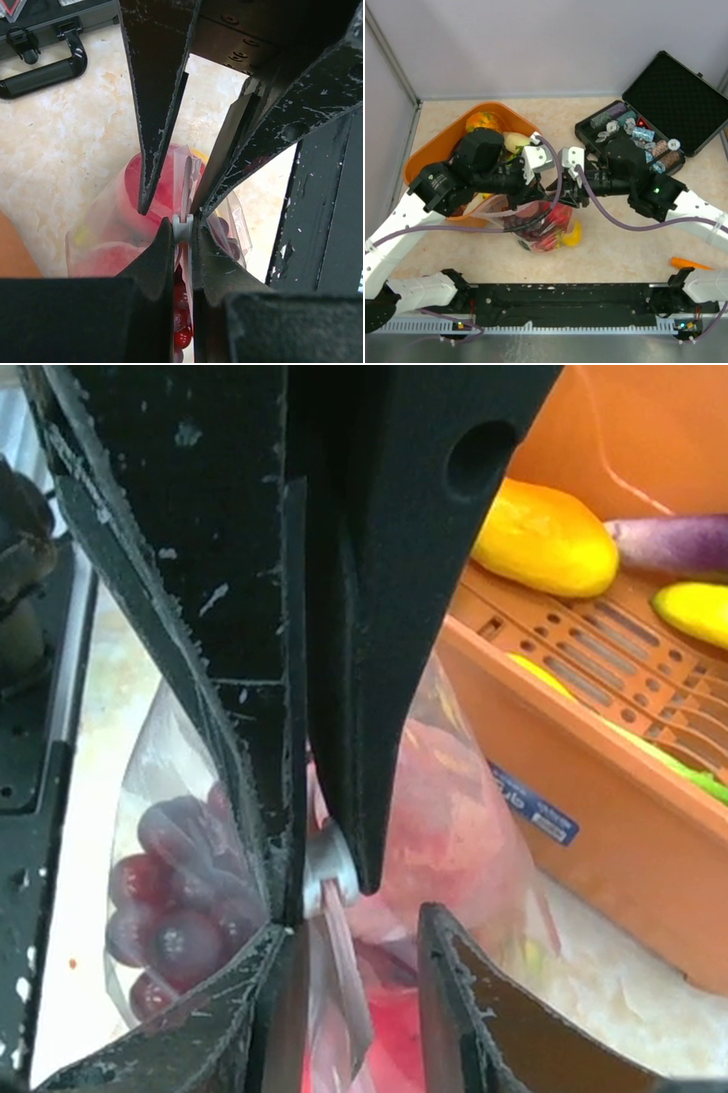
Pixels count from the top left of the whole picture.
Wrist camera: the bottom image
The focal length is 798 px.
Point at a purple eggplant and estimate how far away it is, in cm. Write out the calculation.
Position in the image: (715, 544)
Endpoints: (715, 582), (721, 514)
Span in the image = √((721 - 715)² + (582 - 514)²) = 68 px
Physical span ≈ 3.9 cm
Depth = focal length · physical span / span in the image = 798 · 3.9 / 68 = 45.8 cm
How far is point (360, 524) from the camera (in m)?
0.083
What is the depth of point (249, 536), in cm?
7.8
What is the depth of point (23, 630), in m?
0.437
